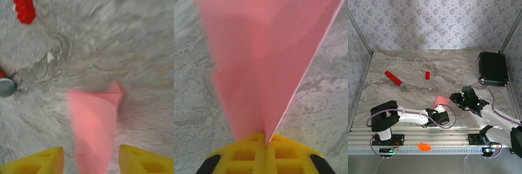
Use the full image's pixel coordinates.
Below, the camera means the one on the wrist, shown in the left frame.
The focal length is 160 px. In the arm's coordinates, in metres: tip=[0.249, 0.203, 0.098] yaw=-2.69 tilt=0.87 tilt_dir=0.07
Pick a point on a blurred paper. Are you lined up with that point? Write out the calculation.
Blurred paper: pixel (93, 122)
Where the gripper would land, going straight down: (155, 121)
Error right in the picture ≈ -0.083 m
Error up in the picture ≈ -0.021 m
Picture right, in the arm's axes = (cos(yaw), sin(yaw)) = (cos(-2.69), sin(-2.69)) = (-0.900, -0.436)
Picture up, in the arm's axes = (-sin(yaw), cos(yaw)) = (0.436, -0.900)
Move = error right × picture right + error up × picture up = -0.083 × (-0.900, -0.436) + (-0.021) × (0.436, -0.900) = (0.066, 0.055) m
Target = tip + move = (0.249, 0.203) + (0.066, 0.055) = (0.315, 0.258) m
Length of the move = √(0.066² + 0.055²) = 0.086 m
Lined up (within 0.02 m)? 0.086 ≥ 0.02, so no
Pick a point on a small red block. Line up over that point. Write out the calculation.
Small red block: pixel (25, 10)
Where the gripper would land, going straight down: (155, 121)
Error right in the picture ≈ -0.227 m
Error up in the picture ≈ 0.160 m
Picture right, in the arm's axes = (cos(yaw), sin(yaw)) = (cos(-2.69), sin(-2.69)) = (-0.900, -0.436)
Picture up, in the arm's axes = (-sin(yaw), cos(yaw)) = (0.436, -0.900)
Move = error right × picture right + error up × picture up = -0.227 × (-0.900, -0.436) + 0.160 × (0.436, -0.900) = (0.274, -0.045) m
Target = tip + move = (0.249, 0.203) + (0.274, -0.045) = (0.523, 0.158) m
Length of the move = √(0.274² + (-0.045)²) = 0.278 m
Lined up already (within 0.02 m)? 0.278 ≥ 0.02, so no
